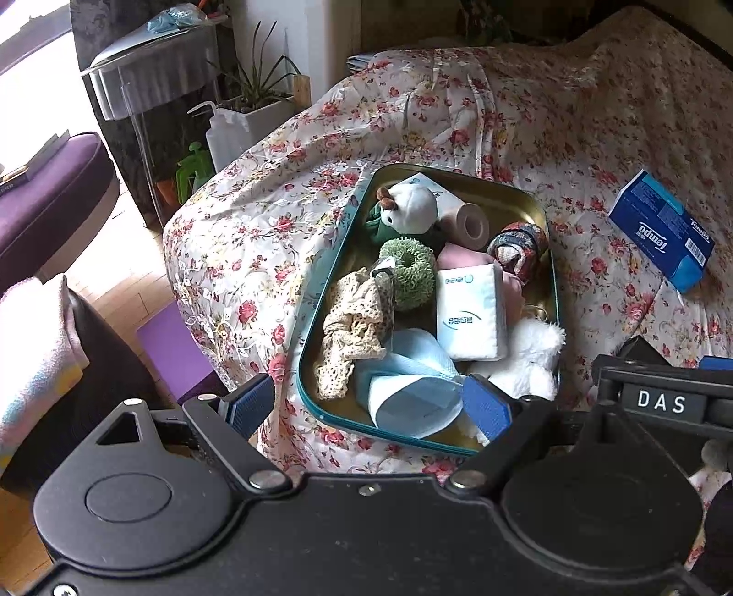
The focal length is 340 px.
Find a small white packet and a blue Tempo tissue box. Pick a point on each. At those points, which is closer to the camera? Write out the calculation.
Small white packet: pixel (472, 315), depth: about 24.9 cm
Blue Tempo tissue box: pixel (647, 214), depth: about 31.9 cm
Depths: 24.9 < 31.9
Closer to the camera: small white packet
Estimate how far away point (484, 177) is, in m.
0.41
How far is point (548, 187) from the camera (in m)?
0.41
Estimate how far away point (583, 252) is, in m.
0.36
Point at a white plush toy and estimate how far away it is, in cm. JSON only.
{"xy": [408, 206], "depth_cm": 28.2}
